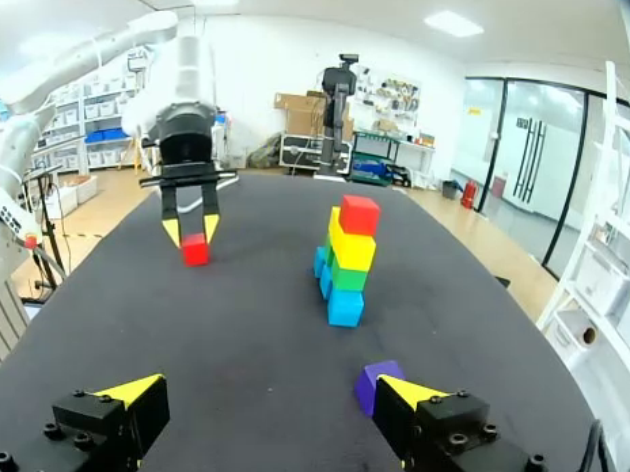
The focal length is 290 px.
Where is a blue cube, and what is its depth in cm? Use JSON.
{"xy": [346, 303], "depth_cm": 27.7}
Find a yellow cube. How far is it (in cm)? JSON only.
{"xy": [352, 248], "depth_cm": 25.9}
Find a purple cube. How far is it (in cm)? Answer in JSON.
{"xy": [364, 389], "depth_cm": 20.6}
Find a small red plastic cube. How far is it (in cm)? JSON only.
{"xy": [196, 248], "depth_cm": 35.1}
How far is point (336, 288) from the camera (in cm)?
28.5
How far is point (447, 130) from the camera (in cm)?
397.1
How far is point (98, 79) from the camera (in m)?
3.113
